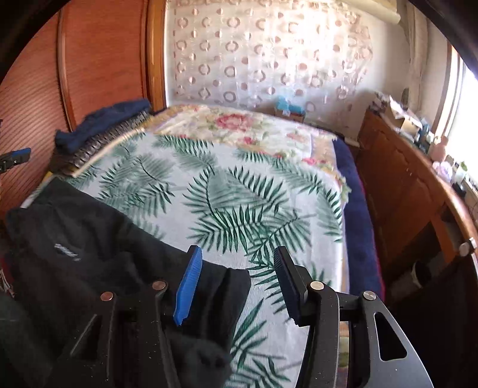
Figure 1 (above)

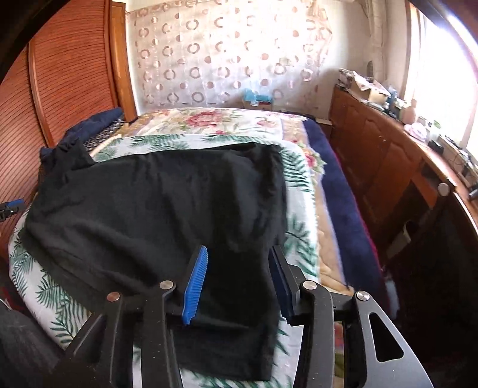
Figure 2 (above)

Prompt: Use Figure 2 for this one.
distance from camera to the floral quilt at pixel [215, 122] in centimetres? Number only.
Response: 115.7

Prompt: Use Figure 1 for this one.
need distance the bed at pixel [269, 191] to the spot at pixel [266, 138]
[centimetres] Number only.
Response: 84.2

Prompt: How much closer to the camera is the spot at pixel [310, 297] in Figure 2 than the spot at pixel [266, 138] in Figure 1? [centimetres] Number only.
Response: 95.4

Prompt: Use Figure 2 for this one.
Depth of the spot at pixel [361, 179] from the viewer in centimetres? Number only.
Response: 121.4

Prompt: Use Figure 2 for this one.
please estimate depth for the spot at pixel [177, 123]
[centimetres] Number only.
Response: 118.1

